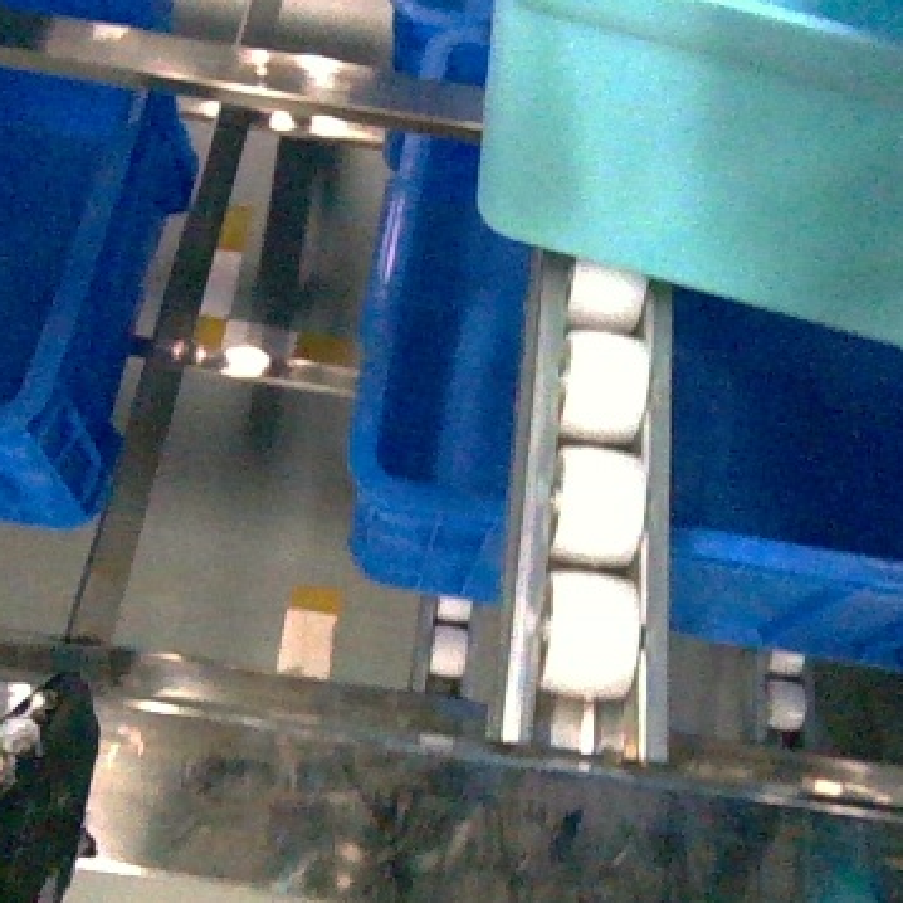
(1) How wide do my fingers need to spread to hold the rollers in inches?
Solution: Roughly 0.9 inches
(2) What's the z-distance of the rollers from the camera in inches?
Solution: Roughly 10.4 inches
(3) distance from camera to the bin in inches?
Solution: Roughly 8.5 inches
